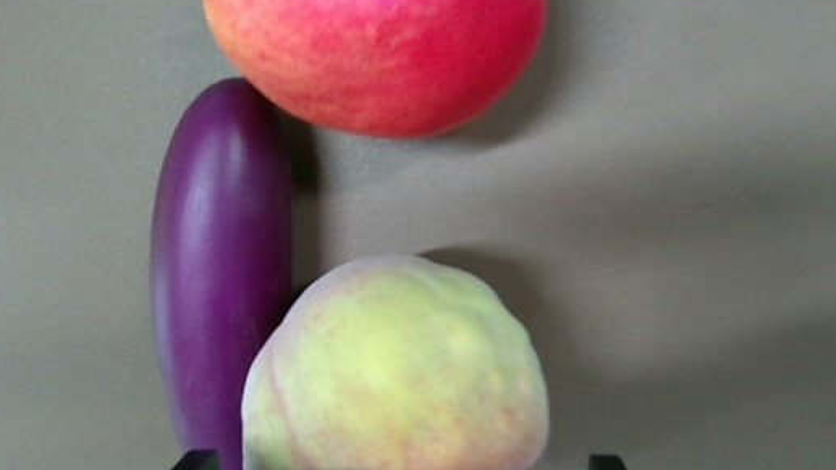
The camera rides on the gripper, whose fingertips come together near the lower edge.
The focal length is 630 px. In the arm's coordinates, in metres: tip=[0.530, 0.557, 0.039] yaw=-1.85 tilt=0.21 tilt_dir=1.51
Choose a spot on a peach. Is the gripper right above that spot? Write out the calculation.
Peach: pixel (393, 404)
Going straight down, the gripper lands at: (409, 469)
Gap right in the image ≈ 0.005 m (as if seen from straight overhead; perspective puts the point's pixel left of the landing spot)
Gap up in the image ≈ 0.030 m
Image right, in the arm's axes = (cos(yaw), sin(yaw)) = (cos(-1.85), sin(-1.85)) = (-0.276, -0.961)
Image up, in the arm's axes = (-sin(yaw), cos(yaw)) = (0.961, -0.276)
Move = gap right · image right + gap up · image up = 0.005 · (-0.276, -0.961) + 0.030 · (0.961, -0.276) = (0.027, -0.013) m
Goal = tip + move = (0.530, 0.557) + (0.027, -0.013) = (0.557, 0.544) m
Length of the move = √(0.027² + (-0.013)²) = 0.030 m
Lined up (within 0.02 m)? 0.030 ≥ 0.02, so no
